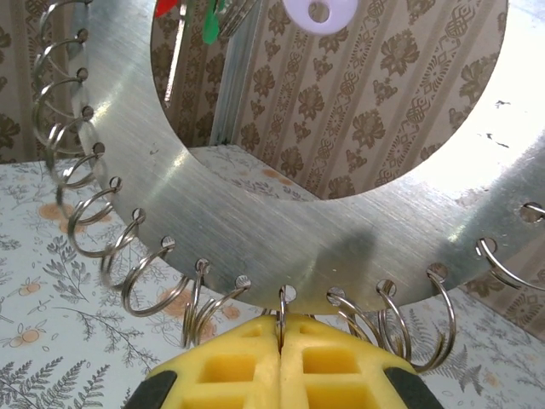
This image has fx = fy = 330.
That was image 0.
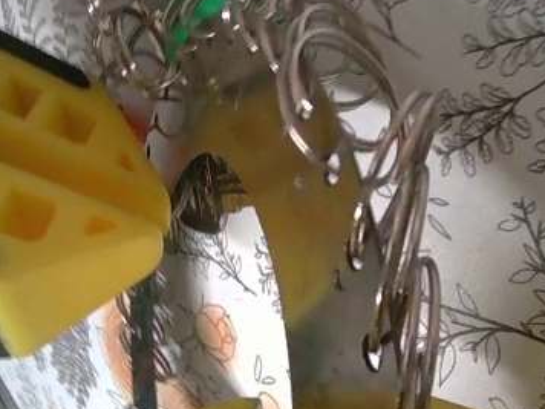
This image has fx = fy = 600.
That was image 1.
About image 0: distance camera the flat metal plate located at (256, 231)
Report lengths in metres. 0.084
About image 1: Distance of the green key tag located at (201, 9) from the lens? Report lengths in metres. 0.133
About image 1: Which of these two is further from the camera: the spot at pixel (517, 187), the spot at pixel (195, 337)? spot at pixel (195, 337)
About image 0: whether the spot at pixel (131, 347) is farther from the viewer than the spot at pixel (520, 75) Yes.
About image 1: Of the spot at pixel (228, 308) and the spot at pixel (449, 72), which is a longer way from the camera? spot at pixel (228, 308)
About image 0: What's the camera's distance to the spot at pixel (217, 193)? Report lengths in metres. 0.086
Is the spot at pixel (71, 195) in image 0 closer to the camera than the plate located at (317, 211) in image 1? No.
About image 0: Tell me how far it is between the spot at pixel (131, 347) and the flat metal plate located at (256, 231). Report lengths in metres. 0.275
